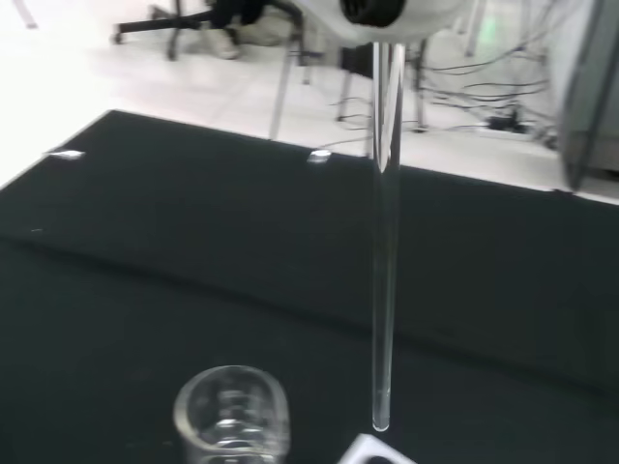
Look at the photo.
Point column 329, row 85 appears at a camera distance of 2.92 meters.
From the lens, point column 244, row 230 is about 0.70 meters away.
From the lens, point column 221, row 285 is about 0.62 meters away.
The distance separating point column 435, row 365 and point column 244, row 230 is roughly 0.28 meters.
